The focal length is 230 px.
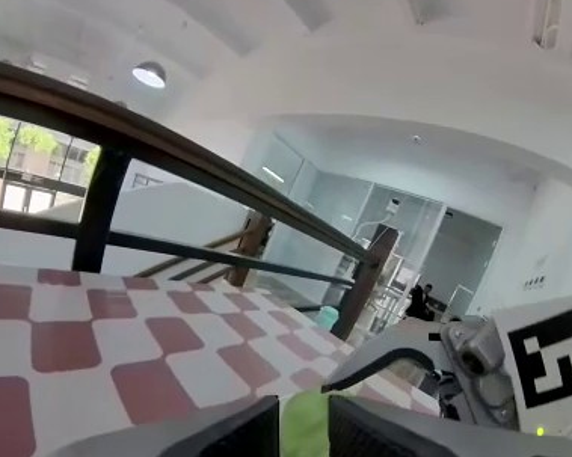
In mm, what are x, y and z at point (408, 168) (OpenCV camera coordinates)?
(1865, -1015, 3343)

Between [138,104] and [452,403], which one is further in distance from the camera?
[138,104]

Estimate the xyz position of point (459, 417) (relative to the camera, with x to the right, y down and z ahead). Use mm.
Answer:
(119, 121, 93)

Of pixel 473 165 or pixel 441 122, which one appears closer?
pixel 441 122

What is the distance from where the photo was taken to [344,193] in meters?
4.08

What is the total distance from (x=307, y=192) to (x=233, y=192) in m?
3.97

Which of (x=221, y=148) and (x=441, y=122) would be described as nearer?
(x=441, y=122)

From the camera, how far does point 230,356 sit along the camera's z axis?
10.70 inches

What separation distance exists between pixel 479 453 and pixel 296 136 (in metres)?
4.26

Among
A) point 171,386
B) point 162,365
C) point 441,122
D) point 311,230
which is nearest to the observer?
point 171,386

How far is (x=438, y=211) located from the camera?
303.9 centimetres

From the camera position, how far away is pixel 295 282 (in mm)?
3927

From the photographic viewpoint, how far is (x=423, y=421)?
0.176 feet

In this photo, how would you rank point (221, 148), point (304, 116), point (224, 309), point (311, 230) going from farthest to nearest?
1. point (221, 148)
2. point (304, 116)
3. point (311, 230)
4. point (224, 309)

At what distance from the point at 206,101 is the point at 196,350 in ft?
16.90

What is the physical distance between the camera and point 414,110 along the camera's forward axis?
1.69 m

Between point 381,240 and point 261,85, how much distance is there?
2943 mm

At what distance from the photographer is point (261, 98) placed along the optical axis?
10.299 feet

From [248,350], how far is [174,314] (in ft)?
0.43

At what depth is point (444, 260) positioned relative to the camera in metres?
3.03

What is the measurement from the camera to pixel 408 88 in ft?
5.84

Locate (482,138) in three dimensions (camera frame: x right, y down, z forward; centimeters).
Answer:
(135.0, -73.1, 131.3)

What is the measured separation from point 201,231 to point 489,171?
12.175ft
